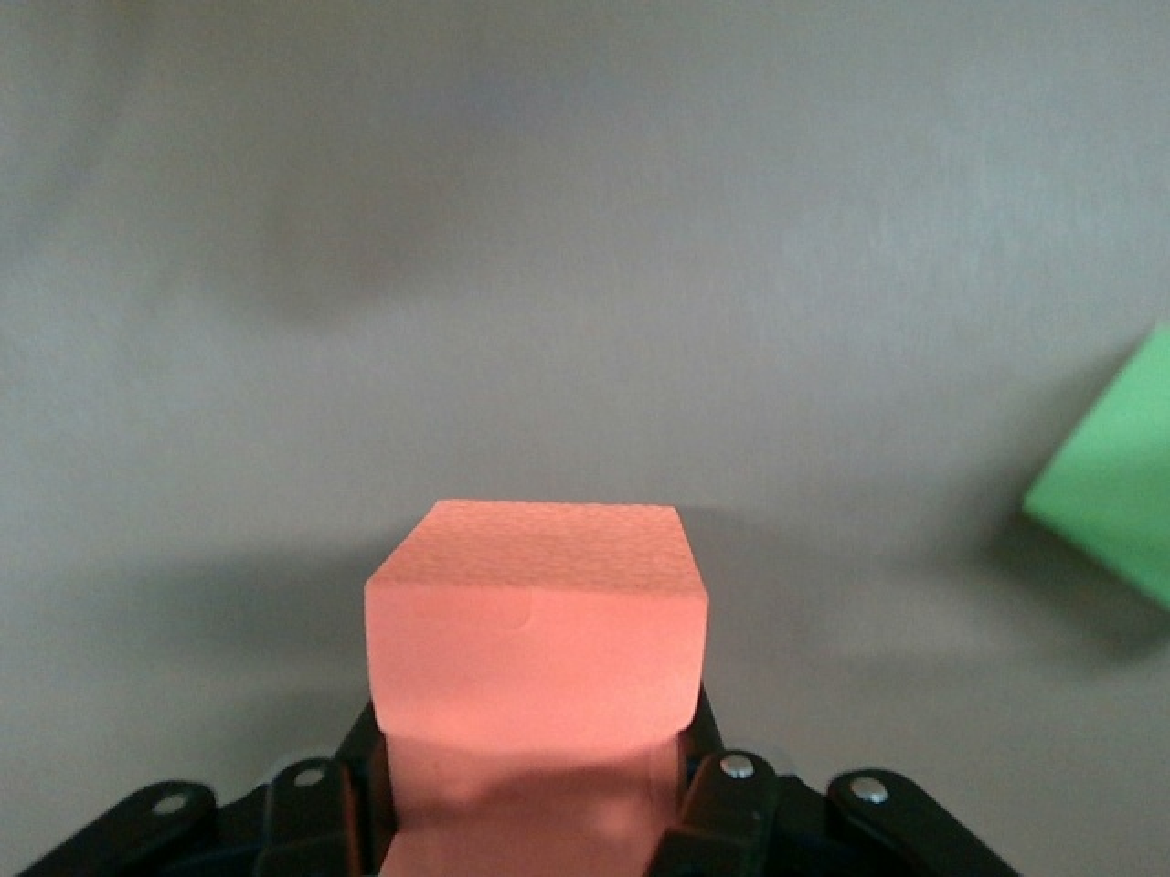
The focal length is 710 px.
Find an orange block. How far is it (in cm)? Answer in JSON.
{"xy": [538, 629], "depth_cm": 11.1}
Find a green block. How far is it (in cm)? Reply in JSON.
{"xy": [1103, 492], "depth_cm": 18.4}
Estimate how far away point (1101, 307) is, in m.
0.191
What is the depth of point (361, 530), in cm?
21.0
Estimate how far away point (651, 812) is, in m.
0.118
